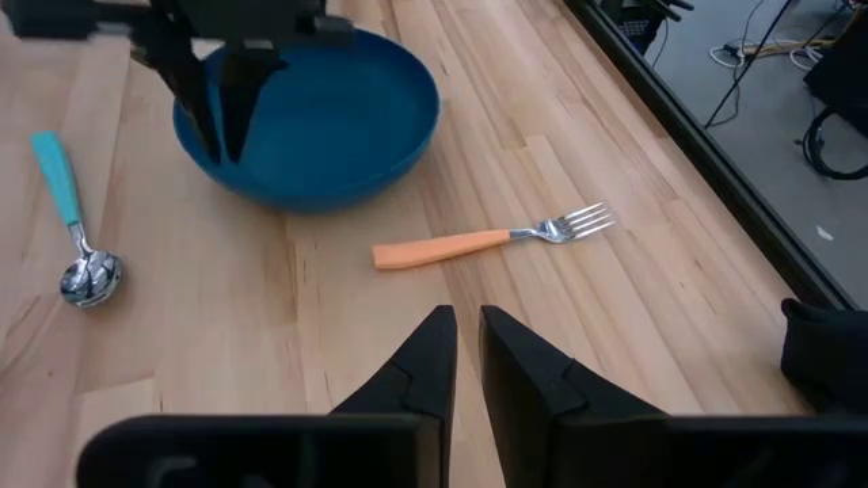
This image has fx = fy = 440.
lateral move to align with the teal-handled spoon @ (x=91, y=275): 9.8 inches to the left.
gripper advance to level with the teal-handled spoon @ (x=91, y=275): 7.1 inches.
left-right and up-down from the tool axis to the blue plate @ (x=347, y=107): 3.6 inches to the left, 1.4 inches up.
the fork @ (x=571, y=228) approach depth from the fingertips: 10.2 inches.
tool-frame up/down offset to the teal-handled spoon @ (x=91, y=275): 2.7 inches down.
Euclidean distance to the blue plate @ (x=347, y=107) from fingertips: 14.1 inches.
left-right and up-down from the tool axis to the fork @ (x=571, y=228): 4.2 inches to the right, 2.3 inches down.
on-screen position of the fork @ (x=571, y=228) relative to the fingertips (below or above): Above.
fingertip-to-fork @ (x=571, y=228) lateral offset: 4.2 inches to the right.
